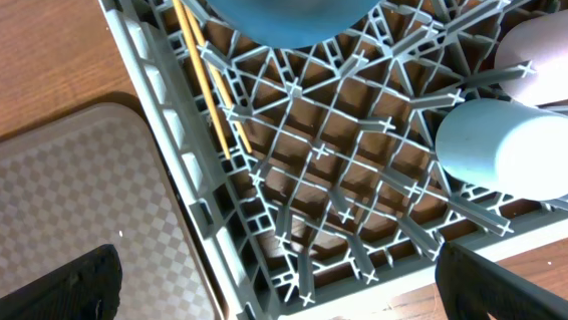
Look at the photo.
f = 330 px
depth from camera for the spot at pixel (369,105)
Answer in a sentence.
Relative to the camera, the spot at pixel (369,105) sits at a depth of 326 millimetres.
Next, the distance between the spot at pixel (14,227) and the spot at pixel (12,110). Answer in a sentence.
A straight line from the spot at pixel (14,227) to the spot at pixel (12,110) would be 134 millimetres long.
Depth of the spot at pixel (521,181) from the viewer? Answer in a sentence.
In camera coordinates, the spot at pixel (521,181) has a depth of 219 millimetres.
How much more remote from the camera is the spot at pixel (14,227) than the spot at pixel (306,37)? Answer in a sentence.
The extra depth of the spot at pixel (14,227) over the spot at pixel (306,37) is 126 millimetres.
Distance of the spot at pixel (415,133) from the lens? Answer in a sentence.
The z-distance from the camera to the spot at pixel (415,133) is 327 millimetres.
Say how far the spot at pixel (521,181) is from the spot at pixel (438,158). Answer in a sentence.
The direct distance between the spot at pixel (521,181) and the spot at pixel (438,158) works out to 82 millimetres.
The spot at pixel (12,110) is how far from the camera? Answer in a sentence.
The photo places the spot at pixel (12,110) at a depth of 348 millimetres.
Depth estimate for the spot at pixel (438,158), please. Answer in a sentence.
Measured from the camera, the spot at pixel (438,158) is 297 millimetres away.
